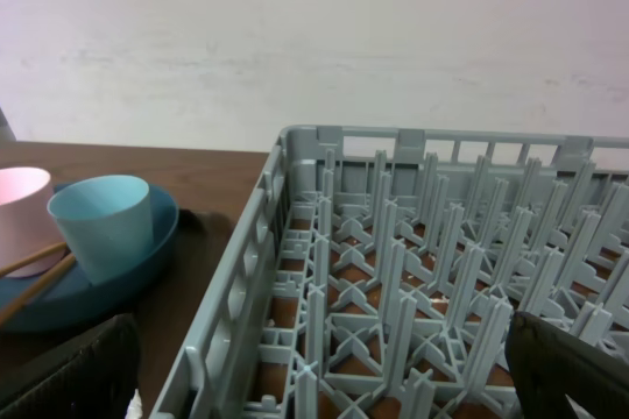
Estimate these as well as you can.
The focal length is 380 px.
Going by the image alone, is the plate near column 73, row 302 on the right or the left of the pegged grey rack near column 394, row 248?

left

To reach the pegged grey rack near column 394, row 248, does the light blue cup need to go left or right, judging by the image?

right

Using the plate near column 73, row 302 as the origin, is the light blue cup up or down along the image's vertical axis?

up

